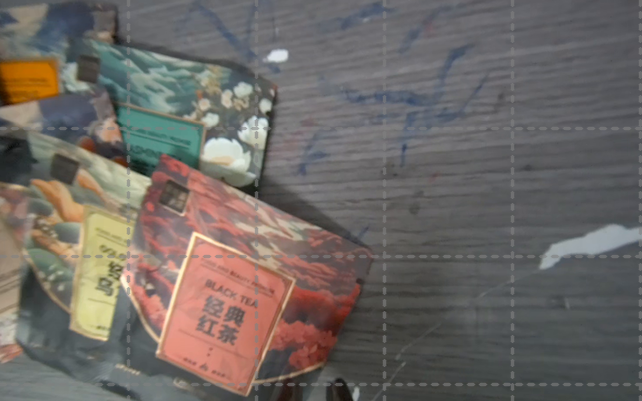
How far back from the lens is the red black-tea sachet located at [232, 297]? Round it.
0.09 metres
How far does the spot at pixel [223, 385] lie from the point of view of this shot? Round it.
0.09 metres
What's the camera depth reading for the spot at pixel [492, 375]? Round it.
0.09 metres
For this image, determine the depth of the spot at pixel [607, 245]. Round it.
0.08 metres
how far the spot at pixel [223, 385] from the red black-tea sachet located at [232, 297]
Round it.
0.03 metres
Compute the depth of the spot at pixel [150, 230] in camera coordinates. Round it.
0.09 metres
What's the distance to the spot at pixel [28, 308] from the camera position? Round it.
0.10 metres
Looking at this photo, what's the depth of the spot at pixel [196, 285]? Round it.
0.09 metres
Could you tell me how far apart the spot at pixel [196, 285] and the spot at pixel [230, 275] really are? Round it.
0.01 metres
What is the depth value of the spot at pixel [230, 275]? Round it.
0.09 metres
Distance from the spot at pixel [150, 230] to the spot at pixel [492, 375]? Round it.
0.12 metres
